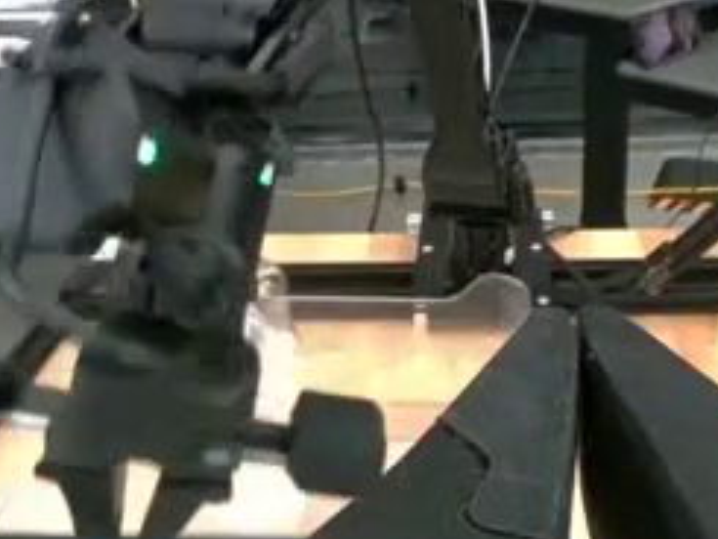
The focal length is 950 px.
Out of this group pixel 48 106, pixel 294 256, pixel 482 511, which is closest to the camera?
pixel 482 511

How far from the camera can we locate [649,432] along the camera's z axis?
7.2cm

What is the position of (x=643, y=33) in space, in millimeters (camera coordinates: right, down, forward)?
(404, -334, 1286)

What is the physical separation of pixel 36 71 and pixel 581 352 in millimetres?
283

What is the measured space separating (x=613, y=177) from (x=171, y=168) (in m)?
1.187

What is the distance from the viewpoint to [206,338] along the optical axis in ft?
1.213

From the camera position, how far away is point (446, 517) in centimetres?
6.1

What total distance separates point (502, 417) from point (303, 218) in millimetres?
2761

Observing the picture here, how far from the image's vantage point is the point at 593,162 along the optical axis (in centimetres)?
142.8

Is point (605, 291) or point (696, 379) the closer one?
point (696, 379)

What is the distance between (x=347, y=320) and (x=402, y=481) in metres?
0.792

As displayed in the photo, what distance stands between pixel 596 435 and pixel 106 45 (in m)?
0.287

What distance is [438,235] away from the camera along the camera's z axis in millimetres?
826

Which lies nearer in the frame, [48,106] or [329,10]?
[48,106]

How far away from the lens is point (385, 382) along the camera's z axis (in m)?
0.765

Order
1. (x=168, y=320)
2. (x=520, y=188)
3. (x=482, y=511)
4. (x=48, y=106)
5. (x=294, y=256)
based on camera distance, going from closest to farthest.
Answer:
1. (x=482, y=511)
2. (x=48, y=106)
3. (x=168, y=320)
4. (x=520, y=188)
5. (x=294, y=256)

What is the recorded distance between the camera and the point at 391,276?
2.981 feet

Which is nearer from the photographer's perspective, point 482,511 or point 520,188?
point 482,511

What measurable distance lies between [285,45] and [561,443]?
331 millimetres

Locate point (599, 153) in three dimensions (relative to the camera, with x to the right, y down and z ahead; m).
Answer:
(0.371, -0.177, 1.418)

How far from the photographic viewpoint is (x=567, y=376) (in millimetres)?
83

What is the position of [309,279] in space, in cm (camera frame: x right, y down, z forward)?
(-4.4, 0.8, 92.3)

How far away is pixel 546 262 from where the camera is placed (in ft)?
2.786
